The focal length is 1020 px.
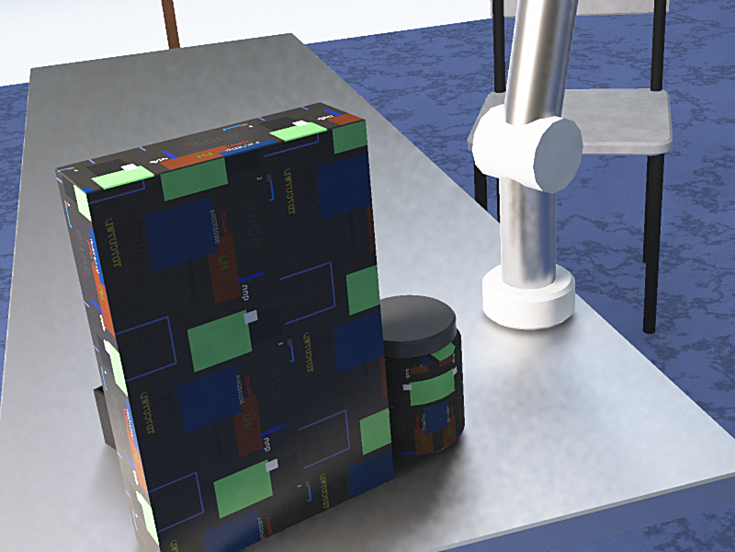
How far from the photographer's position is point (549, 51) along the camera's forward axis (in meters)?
0.873

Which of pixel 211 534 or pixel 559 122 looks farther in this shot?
pixel 559 122

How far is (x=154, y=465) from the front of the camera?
0.647 m

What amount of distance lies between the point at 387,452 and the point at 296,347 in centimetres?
13.0

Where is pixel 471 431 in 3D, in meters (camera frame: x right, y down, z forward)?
(0.084, 0.125, 0.817)

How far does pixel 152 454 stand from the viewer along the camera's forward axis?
643 mm

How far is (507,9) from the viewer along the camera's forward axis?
2.481 metres

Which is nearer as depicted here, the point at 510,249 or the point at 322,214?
the point at 322,214

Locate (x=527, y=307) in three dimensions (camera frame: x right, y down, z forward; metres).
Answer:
(0.149, 0.029, 0.945)

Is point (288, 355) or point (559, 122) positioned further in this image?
point (559, 122)

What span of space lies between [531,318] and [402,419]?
230 millimetres

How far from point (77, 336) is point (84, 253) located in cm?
43.5

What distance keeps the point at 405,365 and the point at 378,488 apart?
9.5cm

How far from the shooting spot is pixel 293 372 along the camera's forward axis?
2.240ft

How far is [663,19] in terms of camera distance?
239.7cm

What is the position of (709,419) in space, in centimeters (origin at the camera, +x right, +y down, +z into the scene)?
(27.1, 11.4, 80.7)

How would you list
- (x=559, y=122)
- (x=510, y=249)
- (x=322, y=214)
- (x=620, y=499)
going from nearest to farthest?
(x=322, y=214) < (x=620, y=499) < (x=559, y=122) < (x=510, y=249)

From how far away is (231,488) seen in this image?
0.687 m

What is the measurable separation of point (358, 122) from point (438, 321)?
7.50 inches

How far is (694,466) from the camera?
755 mm

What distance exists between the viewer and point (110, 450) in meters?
0.832

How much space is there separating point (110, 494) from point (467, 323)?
0.375m

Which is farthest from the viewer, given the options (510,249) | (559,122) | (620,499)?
(510,249)
